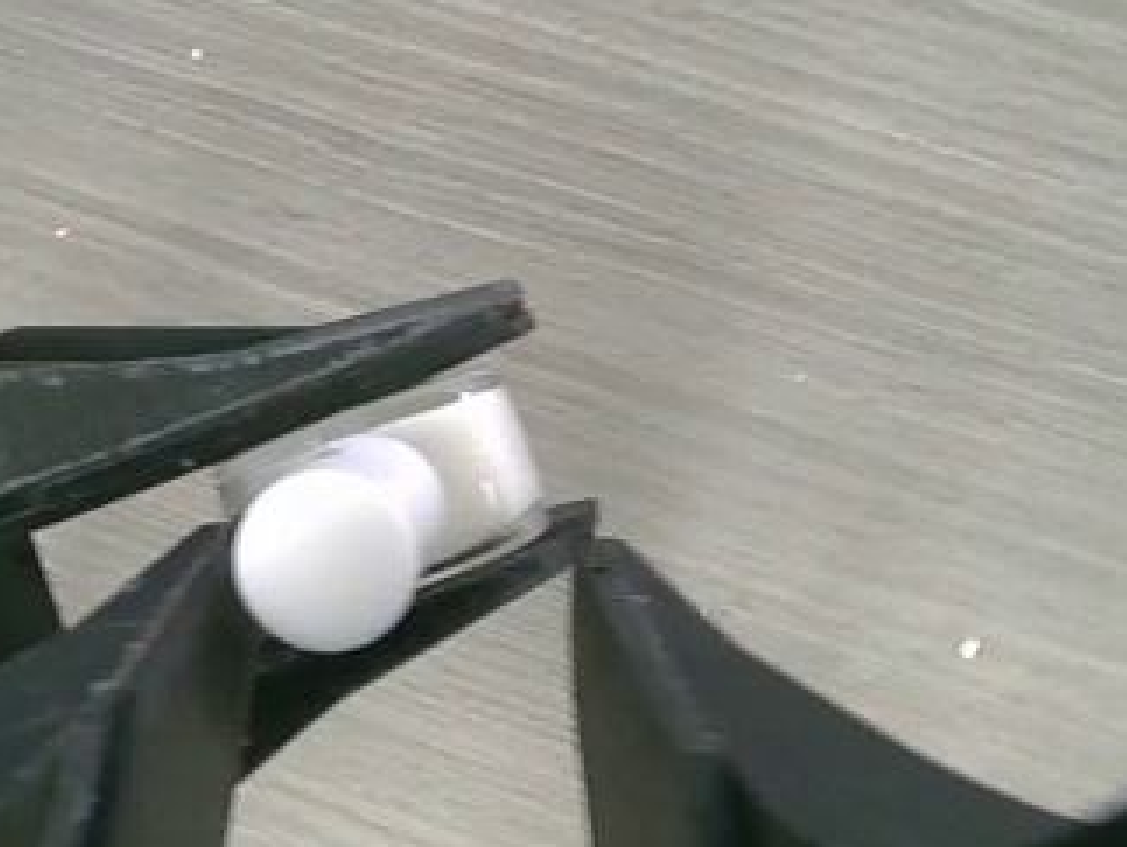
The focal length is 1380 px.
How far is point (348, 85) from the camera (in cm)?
44.0
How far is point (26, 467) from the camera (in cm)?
14.2
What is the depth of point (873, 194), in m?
0.42
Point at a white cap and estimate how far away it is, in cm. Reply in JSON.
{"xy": [334, 547], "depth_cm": 11.9}
